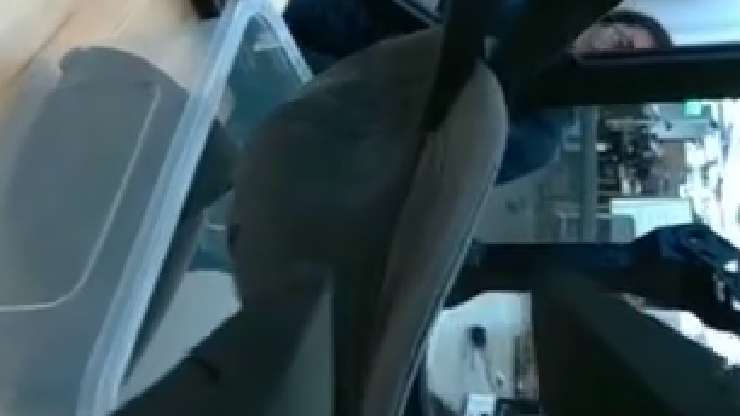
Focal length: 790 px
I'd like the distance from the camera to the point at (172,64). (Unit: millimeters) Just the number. 410
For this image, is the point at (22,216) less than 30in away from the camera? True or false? True
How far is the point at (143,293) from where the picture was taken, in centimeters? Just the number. 32.3
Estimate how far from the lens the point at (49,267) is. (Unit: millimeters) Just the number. 363
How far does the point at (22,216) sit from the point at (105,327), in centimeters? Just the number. 11.4
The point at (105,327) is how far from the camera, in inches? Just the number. 12.6
